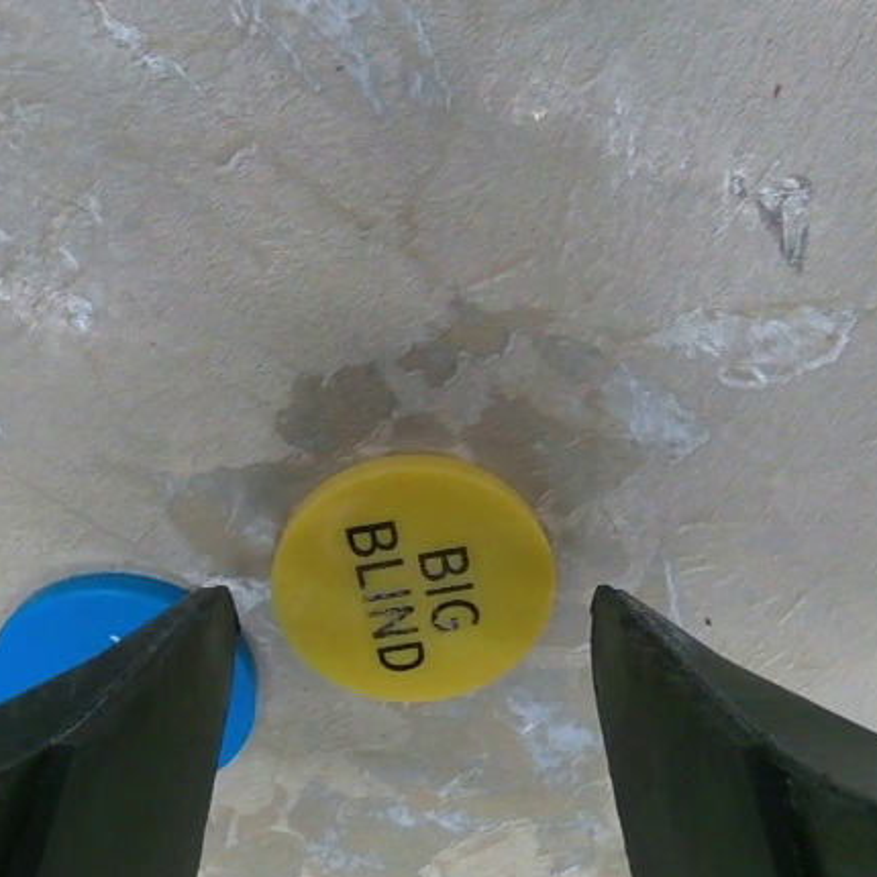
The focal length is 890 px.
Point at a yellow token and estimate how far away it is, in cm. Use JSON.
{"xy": [410, 576], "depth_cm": 15.4}
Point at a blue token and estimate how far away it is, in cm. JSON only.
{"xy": [86, 610], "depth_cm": 15.6}
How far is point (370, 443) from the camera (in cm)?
14.7
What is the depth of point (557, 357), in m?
0.14
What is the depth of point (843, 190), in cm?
12.9
